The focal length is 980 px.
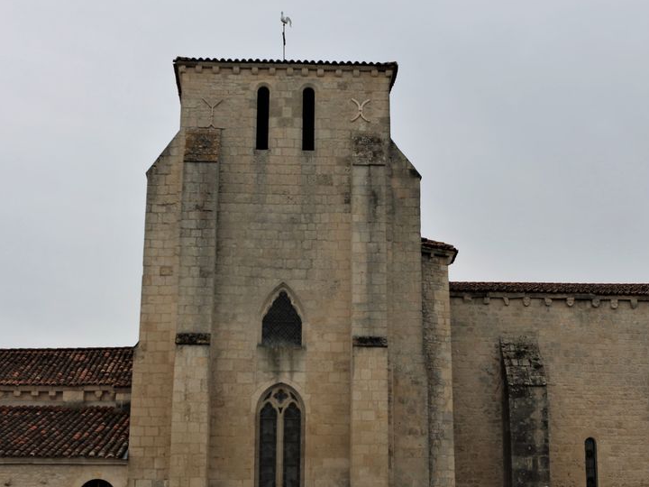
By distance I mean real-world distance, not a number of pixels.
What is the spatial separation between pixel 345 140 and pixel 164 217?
206 inches

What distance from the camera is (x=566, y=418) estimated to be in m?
28.5

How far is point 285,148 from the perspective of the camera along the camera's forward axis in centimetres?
2621

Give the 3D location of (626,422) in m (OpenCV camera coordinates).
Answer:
(8.91, 5.29, 28.52)

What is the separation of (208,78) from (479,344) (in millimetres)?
10917

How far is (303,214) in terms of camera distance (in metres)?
25.7

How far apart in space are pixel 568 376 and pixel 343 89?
10720 mm

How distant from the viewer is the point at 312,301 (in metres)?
25.1

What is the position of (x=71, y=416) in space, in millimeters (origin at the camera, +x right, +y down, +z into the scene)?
(-6738, 4606, 26292)

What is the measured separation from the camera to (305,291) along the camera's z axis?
25139 mm

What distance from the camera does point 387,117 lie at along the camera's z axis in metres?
26.6

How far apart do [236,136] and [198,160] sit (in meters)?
1.42

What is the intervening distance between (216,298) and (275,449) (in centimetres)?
407

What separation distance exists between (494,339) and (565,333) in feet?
7.21

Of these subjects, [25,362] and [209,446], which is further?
[25,362]

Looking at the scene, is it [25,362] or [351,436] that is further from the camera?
[25,362]

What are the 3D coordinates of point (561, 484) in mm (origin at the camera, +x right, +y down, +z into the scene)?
(6848, 6979, 27963)

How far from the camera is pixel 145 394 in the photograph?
24.4 meters

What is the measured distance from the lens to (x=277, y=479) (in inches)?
946

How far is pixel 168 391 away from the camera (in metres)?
24.4
